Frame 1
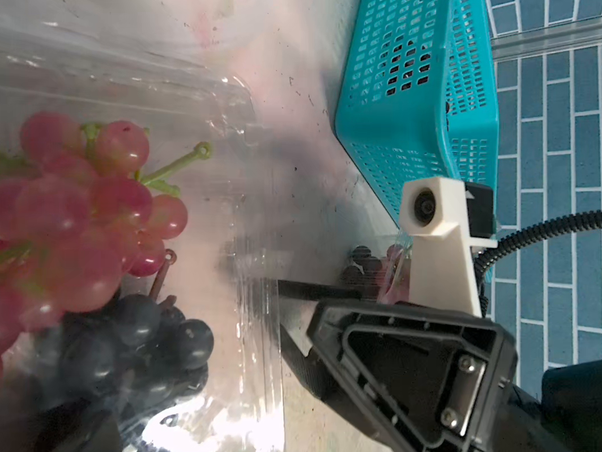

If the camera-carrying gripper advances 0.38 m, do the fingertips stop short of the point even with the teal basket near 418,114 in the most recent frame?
Nope
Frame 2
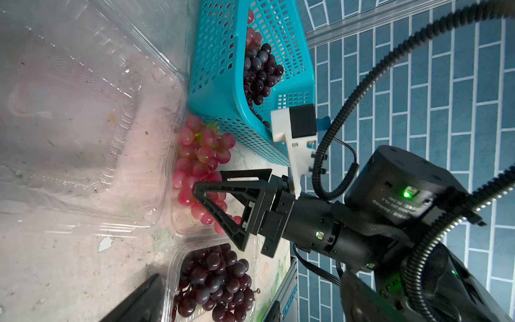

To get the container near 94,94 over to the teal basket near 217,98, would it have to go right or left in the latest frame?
right
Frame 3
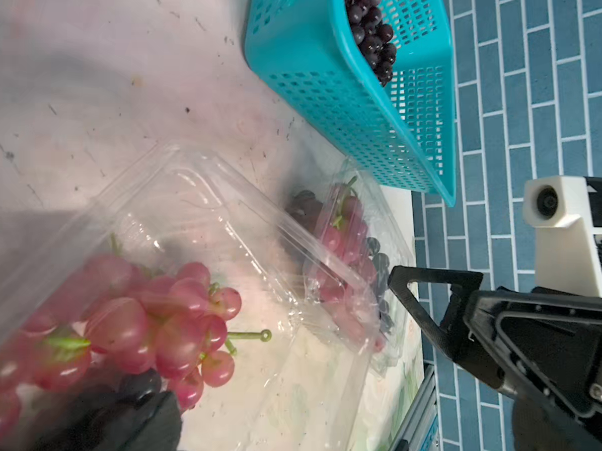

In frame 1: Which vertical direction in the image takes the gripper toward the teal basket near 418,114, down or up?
up
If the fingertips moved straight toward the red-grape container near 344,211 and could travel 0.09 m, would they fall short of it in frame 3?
Yep
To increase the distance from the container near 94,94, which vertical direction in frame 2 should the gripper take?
down
